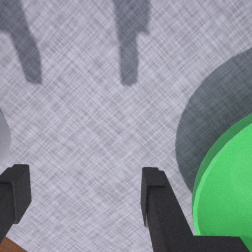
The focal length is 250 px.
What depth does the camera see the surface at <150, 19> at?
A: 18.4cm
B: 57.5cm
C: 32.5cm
A: 18.4cm
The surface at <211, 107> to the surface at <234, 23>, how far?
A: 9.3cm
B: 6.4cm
B: 6.4cm
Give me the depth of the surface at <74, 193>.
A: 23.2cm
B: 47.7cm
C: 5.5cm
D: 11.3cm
A: 23.2cm
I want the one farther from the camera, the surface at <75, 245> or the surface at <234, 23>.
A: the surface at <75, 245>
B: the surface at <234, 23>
A: the surface at <75, 245>
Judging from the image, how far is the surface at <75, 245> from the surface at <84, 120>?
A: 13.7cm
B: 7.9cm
A: 13.7cm
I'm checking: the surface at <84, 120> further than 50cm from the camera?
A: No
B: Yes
A: No
